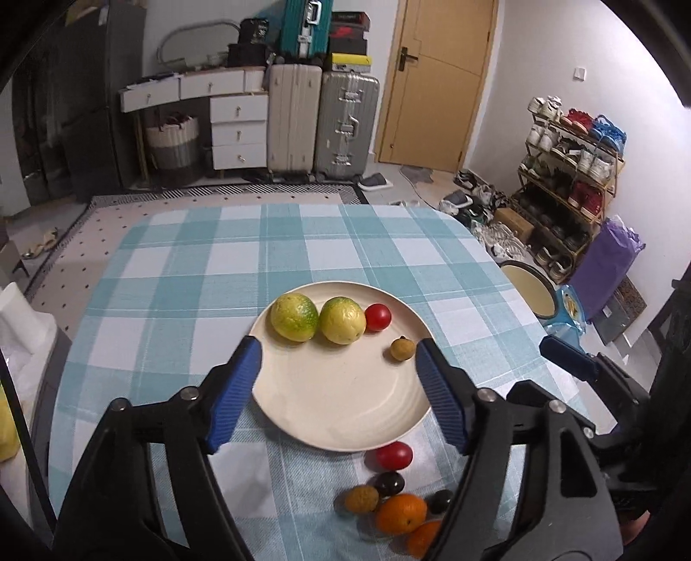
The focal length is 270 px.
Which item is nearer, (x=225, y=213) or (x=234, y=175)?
(x=225, y=213)

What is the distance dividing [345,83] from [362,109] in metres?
0.211

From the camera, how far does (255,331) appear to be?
28.7 centimetres

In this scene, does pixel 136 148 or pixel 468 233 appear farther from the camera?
pixel 136 148

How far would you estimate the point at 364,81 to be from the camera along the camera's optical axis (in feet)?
4.527

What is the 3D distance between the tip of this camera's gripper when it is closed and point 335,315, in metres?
0.162

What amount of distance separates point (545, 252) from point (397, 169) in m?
1.448

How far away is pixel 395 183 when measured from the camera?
197.1cm

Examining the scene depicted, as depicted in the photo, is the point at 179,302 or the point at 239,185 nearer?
the point at 179,302

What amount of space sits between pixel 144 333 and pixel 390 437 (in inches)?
12.88

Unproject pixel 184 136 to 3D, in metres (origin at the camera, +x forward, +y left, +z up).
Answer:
(1.446, 1.075, 0.938)

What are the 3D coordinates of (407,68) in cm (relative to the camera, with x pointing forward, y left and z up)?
(169.2, -56.8, 169.3)

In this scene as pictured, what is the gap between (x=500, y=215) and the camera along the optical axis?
151.5 cm

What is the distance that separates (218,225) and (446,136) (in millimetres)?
2435

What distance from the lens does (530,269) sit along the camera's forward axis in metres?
0.839

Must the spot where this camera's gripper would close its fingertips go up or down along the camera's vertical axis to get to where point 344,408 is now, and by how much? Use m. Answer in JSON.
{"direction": "down", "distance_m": 0.112}

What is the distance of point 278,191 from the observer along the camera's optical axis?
169.5cm

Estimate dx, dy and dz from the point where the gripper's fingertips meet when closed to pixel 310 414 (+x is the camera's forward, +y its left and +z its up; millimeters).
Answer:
(117, 29, -114)

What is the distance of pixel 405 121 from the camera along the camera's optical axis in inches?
80.77

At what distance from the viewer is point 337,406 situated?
25.8 cm

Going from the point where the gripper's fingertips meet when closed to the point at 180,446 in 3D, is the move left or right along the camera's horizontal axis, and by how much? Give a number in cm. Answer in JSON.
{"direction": "left", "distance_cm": 4.2}

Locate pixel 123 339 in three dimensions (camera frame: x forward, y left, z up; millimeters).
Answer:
(264, 293, -94)

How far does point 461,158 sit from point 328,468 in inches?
110.30

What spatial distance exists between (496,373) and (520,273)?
74.0 centimetres

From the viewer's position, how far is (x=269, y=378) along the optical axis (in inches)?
10.51

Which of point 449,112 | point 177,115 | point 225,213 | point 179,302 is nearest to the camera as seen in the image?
point 179,302

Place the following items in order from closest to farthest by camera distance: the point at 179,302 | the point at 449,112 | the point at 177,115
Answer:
the point at 179,302
the point at 177,115
the point at 449,112
